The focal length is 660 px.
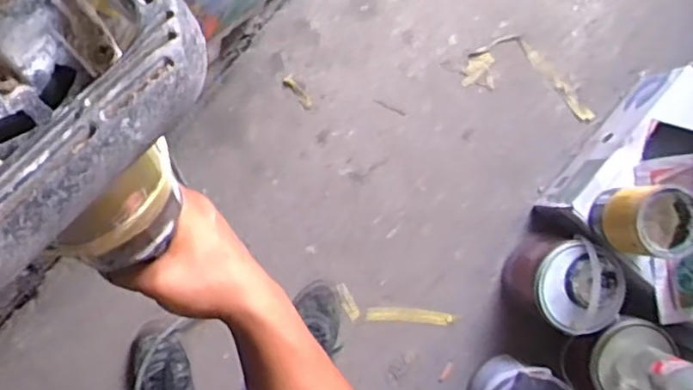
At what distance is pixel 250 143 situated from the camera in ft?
3.992

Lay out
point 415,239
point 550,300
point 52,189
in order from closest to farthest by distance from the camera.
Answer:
point 52,189
point 550,300
point 415,239

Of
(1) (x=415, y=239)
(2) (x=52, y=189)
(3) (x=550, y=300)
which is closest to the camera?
(2) (x=52, y=189)

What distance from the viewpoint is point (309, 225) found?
123.4 cm

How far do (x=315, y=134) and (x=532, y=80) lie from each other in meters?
0.449

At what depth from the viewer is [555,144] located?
1319 millimetres

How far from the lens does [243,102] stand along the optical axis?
1216 millimetres

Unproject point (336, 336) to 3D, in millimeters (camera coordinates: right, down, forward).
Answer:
(-19, 268, 1249)

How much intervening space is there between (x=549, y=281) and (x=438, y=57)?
47.1 centimetres

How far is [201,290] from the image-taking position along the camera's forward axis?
43.7cm

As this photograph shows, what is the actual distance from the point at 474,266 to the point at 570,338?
0.223 m

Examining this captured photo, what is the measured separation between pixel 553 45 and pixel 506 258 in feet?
1.418

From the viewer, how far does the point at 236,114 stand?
121.2 centimetres

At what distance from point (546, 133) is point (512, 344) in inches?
16.63

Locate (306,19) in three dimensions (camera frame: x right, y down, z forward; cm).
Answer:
(-7.5, -32.9, 123.2)

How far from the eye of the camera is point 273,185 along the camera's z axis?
1221 millimetres

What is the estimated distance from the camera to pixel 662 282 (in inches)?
46.15

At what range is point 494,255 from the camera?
4.268 ft

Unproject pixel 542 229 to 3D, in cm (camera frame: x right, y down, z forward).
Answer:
(37.6, 6.7, 126.2)

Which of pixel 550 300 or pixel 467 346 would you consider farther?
pixel 467 346

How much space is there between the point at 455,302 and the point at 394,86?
438 millimetres
